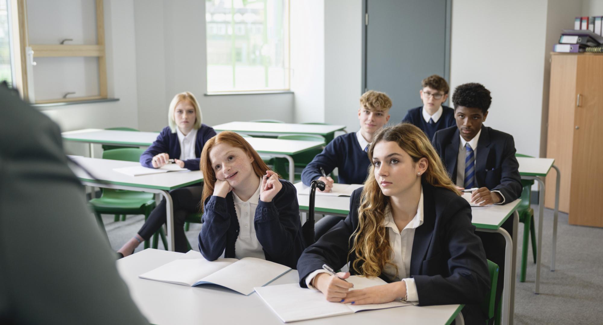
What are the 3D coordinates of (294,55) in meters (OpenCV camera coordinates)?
(-0.10, -1.47, 7.46)

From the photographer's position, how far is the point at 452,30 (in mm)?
5832

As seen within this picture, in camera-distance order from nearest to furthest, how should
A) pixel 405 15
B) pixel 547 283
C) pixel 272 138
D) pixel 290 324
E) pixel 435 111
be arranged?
pixel 290 324 → pixel 547 283 → pixel 435 111 → pixel 272 138 → pixel 405 15

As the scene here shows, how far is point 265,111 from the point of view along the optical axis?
7277mm

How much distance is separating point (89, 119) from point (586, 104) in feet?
15.3

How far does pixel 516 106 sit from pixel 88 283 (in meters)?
5.63

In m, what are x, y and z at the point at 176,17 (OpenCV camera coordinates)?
(-1.44, -1.67, 6.26)

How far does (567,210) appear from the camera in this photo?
515 cm

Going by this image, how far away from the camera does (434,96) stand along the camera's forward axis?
13.9 ft

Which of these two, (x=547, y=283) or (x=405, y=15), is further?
(x=405, y=15)

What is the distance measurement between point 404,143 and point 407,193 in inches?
6.7

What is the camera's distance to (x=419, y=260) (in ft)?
5.83

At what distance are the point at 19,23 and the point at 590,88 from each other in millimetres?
5030

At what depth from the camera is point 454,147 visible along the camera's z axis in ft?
10.2

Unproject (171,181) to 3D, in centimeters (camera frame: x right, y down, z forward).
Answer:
(-77, 11, 323)

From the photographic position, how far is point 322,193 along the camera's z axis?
2980 mm

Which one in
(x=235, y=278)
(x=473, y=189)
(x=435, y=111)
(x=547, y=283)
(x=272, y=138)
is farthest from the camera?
(x=272, y=138)

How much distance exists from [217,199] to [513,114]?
4230 millimetres

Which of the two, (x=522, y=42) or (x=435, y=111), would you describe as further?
(x=522, y=42)

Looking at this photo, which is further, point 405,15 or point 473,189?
point 405,15

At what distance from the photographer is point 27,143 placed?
325 millimetres

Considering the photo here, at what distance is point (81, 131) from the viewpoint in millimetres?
5168

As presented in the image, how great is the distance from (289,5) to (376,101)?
4.47m
